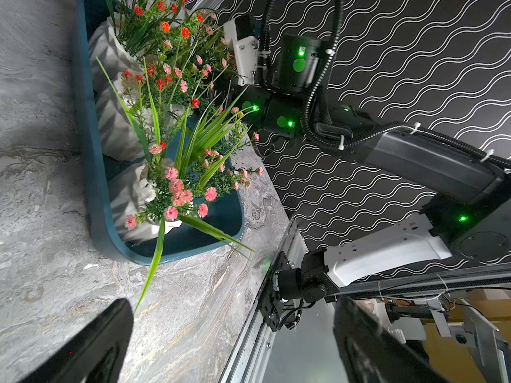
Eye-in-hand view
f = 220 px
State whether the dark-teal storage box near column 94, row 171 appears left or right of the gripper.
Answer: left
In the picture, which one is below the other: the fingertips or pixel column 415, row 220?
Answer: the fingertips
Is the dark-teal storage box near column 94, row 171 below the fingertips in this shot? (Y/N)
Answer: N
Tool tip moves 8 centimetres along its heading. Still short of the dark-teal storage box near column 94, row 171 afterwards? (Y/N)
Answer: Y
